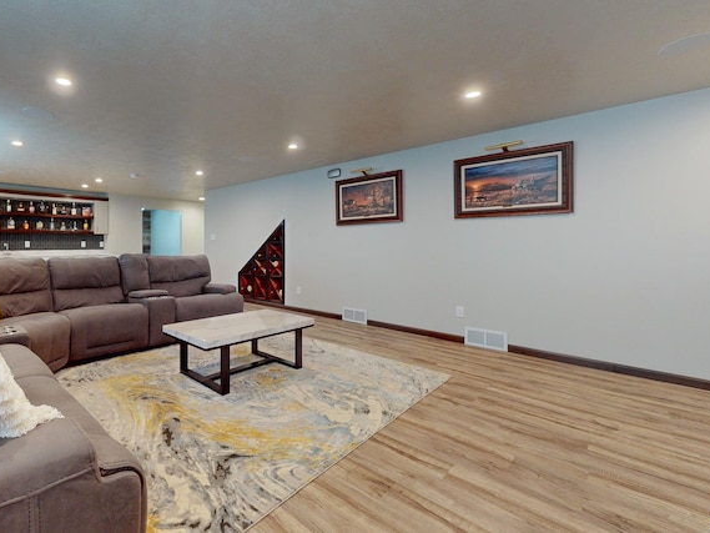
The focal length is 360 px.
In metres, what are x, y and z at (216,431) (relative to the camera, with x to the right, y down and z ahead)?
(-0.80, 0.96, 2.11)

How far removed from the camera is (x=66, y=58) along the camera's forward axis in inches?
91.7

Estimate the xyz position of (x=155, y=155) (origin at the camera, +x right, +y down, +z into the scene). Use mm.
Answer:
(-2573, -1435, 4716)

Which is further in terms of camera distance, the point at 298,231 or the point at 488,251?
the point at 298,231

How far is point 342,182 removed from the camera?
5.14 m

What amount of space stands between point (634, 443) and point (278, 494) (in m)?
1.94

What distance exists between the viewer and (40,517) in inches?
35.7

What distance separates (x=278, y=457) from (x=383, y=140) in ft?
10.9

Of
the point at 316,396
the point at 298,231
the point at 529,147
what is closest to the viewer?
the point at 316,396

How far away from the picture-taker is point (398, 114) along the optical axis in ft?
10.6

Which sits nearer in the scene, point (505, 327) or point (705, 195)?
point (705, 195)

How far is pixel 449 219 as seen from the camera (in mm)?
4078

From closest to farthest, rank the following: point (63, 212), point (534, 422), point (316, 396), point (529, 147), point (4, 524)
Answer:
point (4, 524), point (534, 422), point (316, 396), point (529, 147), point (63, 212)

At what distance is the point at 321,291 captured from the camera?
5.51m

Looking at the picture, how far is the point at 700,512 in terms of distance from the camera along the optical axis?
56.8 inches

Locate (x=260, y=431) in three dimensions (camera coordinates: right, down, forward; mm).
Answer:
(-554, 970, 2122)

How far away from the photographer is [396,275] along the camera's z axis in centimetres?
458

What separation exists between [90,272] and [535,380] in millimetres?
4395

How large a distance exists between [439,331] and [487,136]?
223 centimetres

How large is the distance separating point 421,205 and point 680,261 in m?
2.48

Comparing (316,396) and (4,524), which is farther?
(316,396)

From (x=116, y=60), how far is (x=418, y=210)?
3118 millimetres

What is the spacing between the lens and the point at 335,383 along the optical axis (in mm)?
2828
